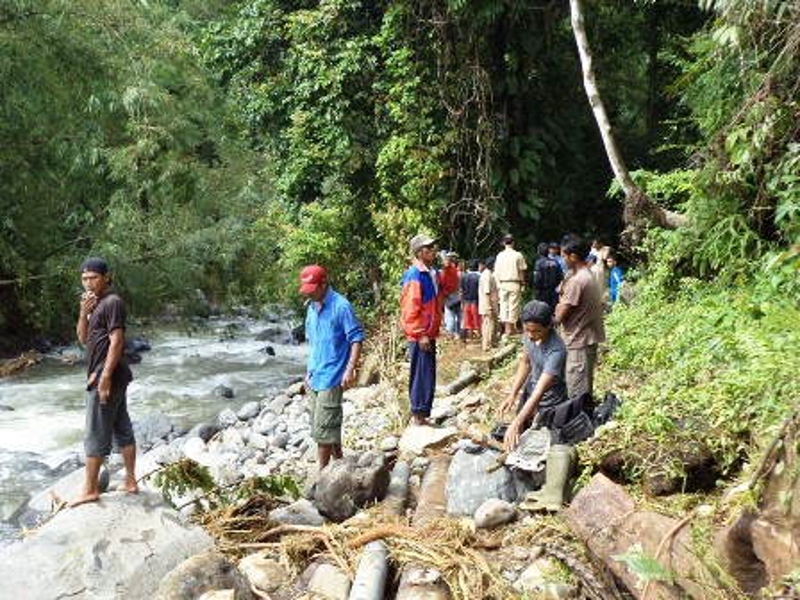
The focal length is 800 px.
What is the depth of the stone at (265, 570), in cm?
514.5
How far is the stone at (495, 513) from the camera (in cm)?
515.6
